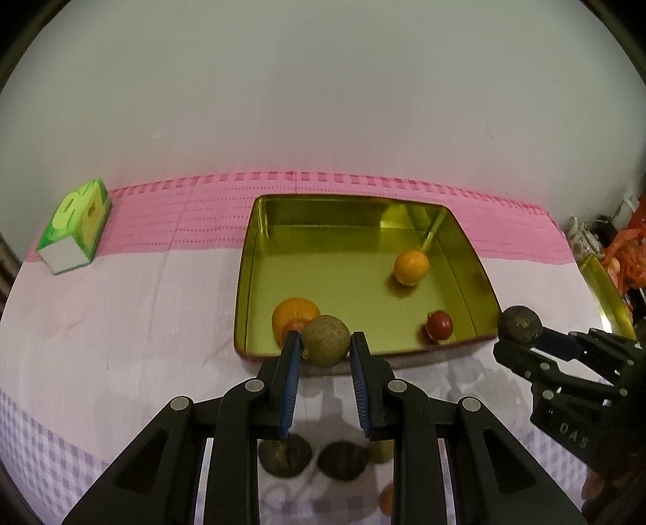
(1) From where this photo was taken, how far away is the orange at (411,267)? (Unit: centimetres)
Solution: 24.1 centimetres
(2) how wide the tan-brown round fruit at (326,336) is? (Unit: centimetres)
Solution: 2.2 centimetres
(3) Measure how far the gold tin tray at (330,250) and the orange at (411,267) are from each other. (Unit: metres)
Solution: 0.091 metres
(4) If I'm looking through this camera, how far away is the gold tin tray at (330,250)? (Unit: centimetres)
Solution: 27.9 centimetres
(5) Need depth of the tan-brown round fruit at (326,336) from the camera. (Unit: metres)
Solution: 0.109 metres
